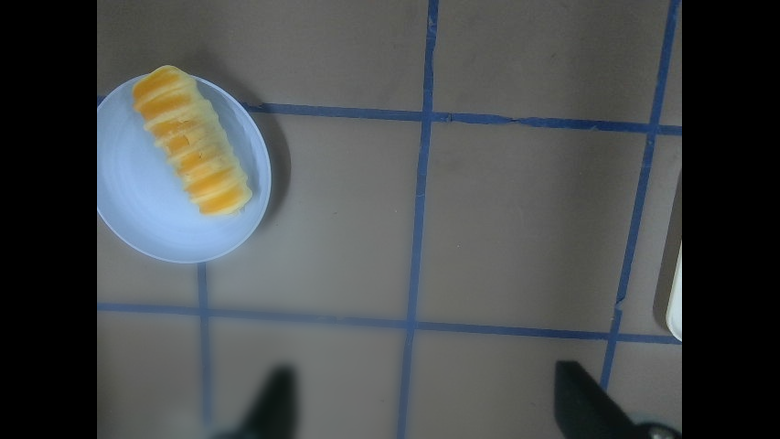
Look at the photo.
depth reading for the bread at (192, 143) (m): 0.407
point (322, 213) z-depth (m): 0.473
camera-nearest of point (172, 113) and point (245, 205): point (172, 113)
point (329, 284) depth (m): 0.491
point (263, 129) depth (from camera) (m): 0.455
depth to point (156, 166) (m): 0.463
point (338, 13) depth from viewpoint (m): 0.427
